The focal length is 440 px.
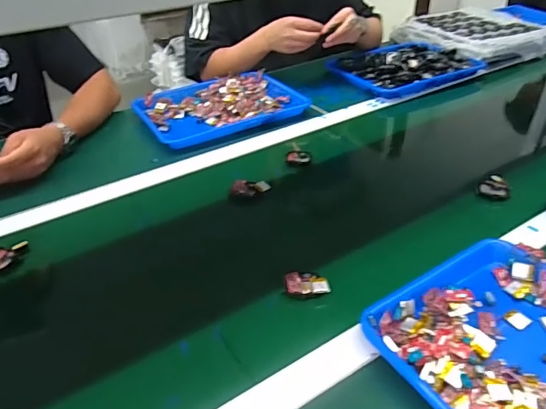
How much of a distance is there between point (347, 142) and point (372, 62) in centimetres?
20.3

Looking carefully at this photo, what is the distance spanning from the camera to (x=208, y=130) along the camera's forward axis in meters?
0.874

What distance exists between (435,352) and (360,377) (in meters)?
0.076

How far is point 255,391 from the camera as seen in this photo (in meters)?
0.438

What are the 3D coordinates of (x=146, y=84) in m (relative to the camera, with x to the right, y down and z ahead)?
(-0.752, -0.713, 2.606)

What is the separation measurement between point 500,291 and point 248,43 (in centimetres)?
74.9

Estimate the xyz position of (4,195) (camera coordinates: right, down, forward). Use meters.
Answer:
(-0.470, -0.017, 0.770)

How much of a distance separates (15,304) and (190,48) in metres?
0.715

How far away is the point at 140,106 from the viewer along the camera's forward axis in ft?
3.106

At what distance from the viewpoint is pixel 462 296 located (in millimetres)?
510

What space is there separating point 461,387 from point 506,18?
4.029 feet

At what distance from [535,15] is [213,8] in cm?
99.3

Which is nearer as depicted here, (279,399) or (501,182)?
(279,399)

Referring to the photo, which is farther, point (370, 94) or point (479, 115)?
point (479, 115)

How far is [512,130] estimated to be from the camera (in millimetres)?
1633

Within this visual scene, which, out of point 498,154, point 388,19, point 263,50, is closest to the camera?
point 263,50

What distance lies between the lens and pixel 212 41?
1.095m

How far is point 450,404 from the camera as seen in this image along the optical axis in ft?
1.367

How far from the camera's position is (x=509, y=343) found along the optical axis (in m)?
0.472

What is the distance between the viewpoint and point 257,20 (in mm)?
1133

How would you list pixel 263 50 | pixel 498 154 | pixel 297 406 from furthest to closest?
pixel 498 154 > pixel 263 50 > pixel 297 406

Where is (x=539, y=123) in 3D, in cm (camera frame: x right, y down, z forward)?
(83.9, -25.8, 140.9)

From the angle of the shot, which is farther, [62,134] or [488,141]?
[488,141]
